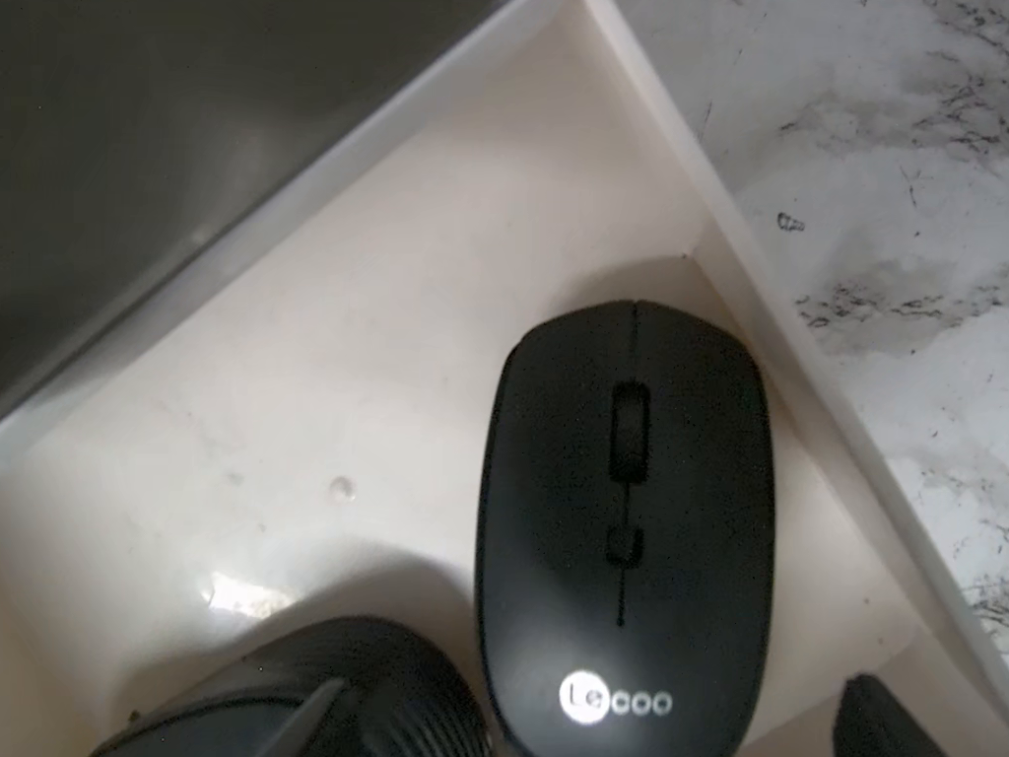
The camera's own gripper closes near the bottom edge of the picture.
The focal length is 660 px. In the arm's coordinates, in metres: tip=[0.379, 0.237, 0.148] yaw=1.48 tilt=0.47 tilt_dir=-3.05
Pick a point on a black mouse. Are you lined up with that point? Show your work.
Black mouse: pixel (626, 506)
Spot straight below the gripper: (604, 656)
Error right in the image ≈ 0.004 m
Error up in the image ≈ 0.024 m
Image right, in the arm's axes = (cos(yaw), sin(yaw)) = (cos(1.48), sin(1.48)) = (0.091, 0.996)
Image up, in the arm's axes = (-sin(yaw), cos(yaw)) = (-0.996, 0.091)
Move = error right · image right + error up · image up = 0.004 · (0.091, 0.996) + 0.024 · (-0.996, 0.091) = (-0.024, 0.006) m
New position = tip + move = (0.379, 0.237) + (-0.024, 0.006) = (0.355, 0.243) m
Distance to move = √((-0.024)² + 0.006²) = 0.025 m
Lined up (within 0.02 m)? 0.025 ≥ 0.02, so no
